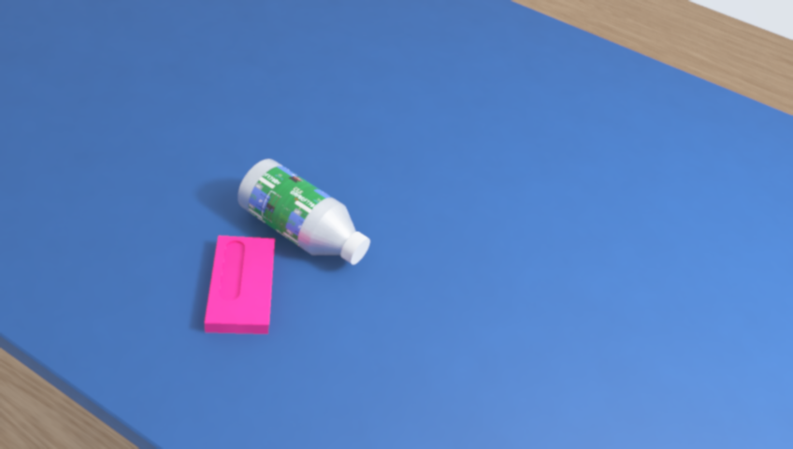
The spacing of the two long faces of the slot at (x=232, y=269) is 0.7in.
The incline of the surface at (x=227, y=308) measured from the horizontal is 0°.
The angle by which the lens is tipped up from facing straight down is 47°.
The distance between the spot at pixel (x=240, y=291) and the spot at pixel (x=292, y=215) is 3.5in.
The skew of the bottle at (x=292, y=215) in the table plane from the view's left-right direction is 35°.
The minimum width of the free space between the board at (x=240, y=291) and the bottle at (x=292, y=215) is 0.4in.
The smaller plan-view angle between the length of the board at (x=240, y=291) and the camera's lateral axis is 84°.
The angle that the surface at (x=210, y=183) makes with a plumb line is 90°.
